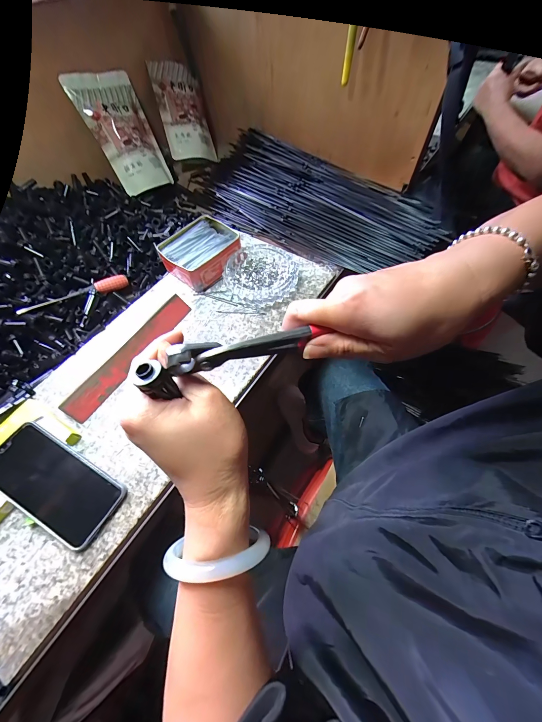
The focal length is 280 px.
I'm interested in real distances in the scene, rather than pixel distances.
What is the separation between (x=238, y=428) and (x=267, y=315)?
31.1 centimetres

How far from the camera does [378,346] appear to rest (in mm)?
184

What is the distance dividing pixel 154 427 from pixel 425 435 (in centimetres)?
31.1

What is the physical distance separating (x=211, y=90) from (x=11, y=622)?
1.058m

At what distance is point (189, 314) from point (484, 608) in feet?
1.531

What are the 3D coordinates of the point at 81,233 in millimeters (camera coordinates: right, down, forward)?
(-366, -247, 549)

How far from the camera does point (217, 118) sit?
761 mm

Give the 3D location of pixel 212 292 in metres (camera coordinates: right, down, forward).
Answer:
(-0.103, -0.121, 0.501)

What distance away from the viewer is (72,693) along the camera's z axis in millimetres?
528

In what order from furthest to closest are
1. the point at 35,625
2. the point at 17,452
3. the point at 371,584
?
the point at 17,452, the point at 35,625, the point at 371,584

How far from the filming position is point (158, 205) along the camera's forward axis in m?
0.622

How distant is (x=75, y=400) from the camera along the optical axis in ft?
1.255

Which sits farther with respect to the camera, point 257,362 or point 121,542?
point 257,362

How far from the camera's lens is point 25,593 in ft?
0.984

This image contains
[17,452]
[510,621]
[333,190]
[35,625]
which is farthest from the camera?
[333,190]

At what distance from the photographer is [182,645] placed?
0.170 metres

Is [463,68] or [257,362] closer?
[257,362]

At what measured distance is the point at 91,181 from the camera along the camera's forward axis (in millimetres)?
646

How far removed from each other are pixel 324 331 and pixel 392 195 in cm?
61.2

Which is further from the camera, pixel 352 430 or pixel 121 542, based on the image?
pixel 352 430

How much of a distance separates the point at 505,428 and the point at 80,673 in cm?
84.7

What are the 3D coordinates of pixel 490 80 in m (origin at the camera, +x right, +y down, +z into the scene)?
(0.623, -0.795, 0.804)

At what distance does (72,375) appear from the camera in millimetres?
437
